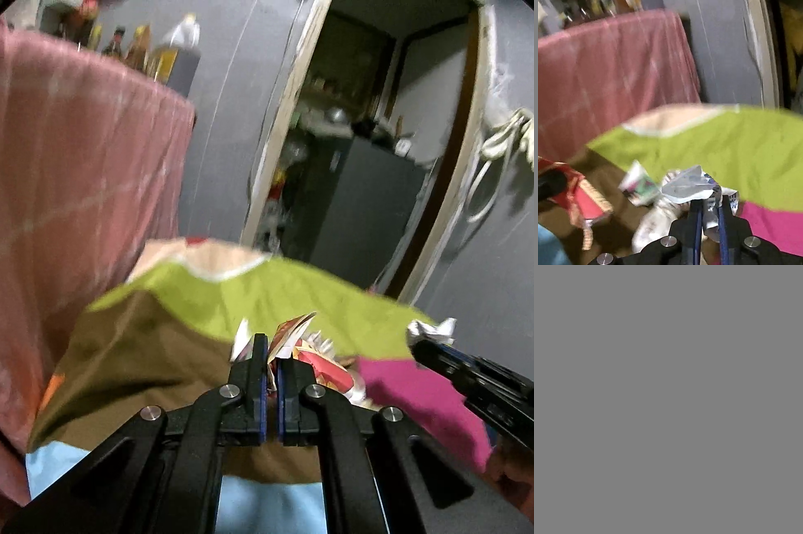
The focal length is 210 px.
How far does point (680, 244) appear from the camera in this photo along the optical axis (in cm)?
7.4

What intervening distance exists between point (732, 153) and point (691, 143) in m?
0.068

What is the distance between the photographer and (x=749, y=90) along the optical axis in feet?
2.177

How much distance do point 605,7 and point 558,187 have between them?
0.828 meters

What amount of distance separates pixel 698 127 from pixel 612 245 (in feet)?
0.714

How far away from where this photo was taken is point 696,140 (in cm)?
30.2

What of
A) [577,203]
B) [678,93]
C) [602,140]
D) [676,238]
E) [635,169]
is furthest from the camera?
[678,93]

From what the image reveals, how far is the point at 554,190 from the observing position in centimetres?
15.2

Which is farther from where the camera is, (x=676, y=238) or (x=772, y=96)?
(x=772, y=96)

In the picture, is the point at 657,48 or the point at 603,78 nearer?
the point at 603,78

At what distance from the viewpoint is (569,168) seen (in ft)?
0.554

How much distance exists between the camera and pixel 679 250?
0.072 meters

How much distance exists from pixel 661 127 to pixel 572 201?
0.685ft

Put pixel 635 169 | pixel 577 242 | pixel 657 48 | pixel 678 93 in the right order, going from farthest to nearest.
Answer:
pixel 678 93, pixel 657 48, pixel 635 169, pixel 577 242

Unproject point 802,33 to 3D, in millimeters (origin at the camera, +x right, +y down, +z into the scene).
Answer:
(911, -753, 1141)

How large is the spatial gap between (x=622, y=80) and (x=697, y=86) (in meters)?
0.303

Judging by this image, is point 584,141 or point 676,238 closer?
point 676,238

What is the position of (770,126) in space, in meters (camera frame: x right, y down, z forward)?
(0.144, -0.011, 0.274)

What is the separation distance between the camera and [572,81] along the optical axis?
1.143 ft

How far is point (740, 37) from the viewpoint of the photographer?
1.925 ft

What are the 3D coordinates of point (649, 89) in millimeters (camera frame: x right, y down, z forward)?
(-53, -107, 499)

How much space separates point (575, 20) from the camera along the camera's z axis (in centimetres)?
68.4

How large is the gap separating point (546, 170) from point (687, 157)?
7.02 inches
